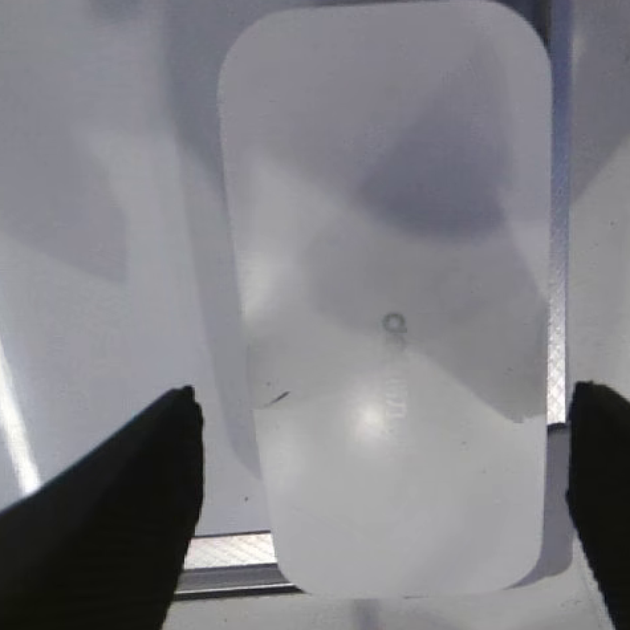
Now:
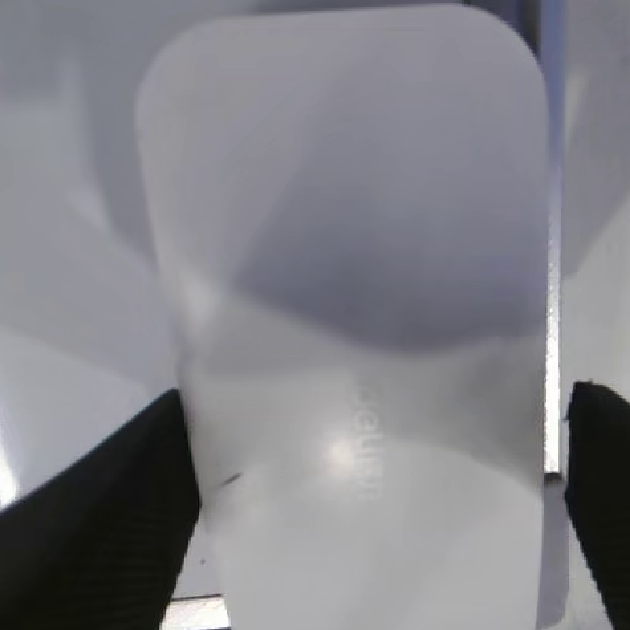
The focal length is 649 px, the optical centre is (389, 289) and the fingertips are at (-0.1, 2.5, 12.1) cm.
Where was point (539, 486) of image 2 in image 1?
[543, 434]
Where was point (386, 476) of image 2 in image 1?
[411, 409]
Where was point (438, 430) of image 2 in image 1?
[455, 367]
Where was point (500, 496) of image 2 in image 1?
[509, 444]
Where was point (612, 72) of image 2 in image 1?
[614, 59]
